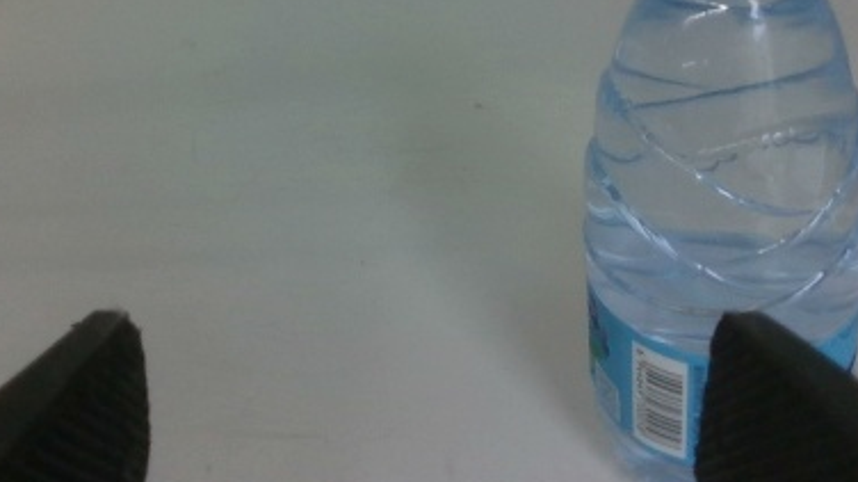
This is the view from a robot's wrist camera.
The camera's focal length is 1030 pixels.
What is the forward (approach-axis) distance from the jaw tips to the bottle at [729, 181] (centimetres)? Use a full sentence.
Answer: Moving straight along its axis, the tool tip reaches the level of the bottle at [729, 181] after 9 centimetres.
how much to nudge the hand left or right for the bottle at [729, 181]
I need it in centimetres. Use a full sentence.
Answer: With respect to the gripper tips, the lateral displacement of the bottle at [729, 181] is 6 centimetres right.
